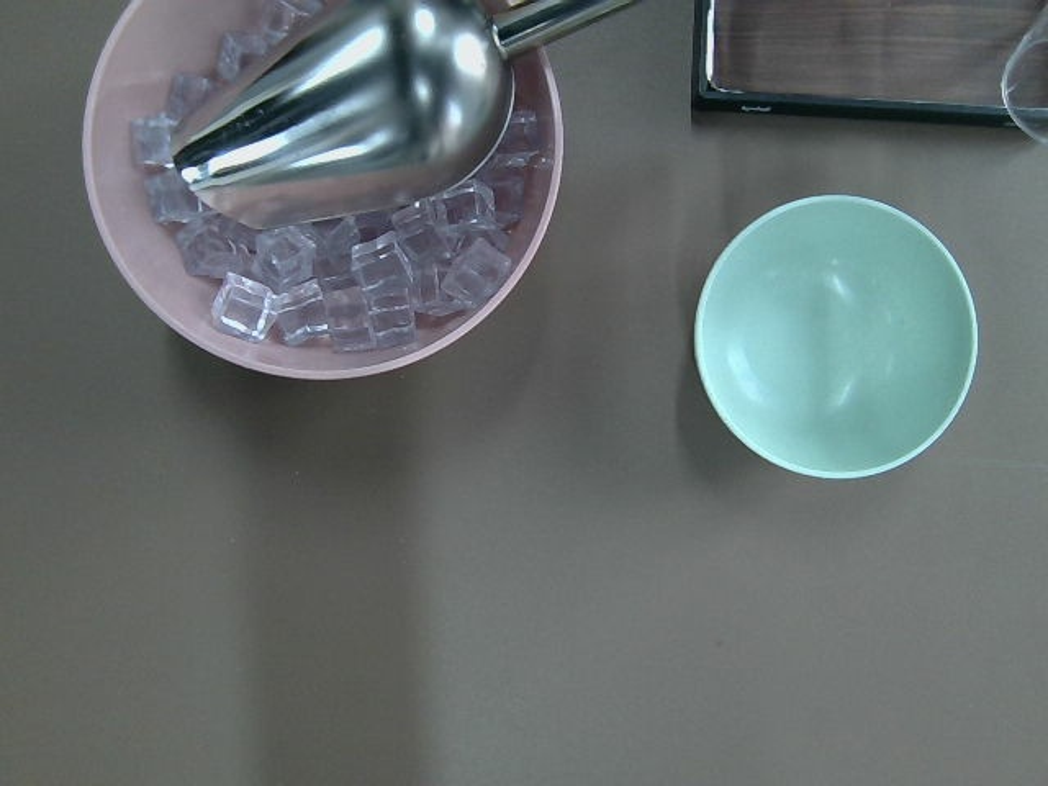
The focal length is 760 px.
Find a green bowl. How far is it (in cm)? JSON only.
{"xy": [839, 334], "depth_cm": 40.0}
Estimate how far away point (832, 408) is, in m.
0.399
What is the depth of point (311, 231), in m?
0.345
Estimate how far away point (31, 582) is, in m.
0.397
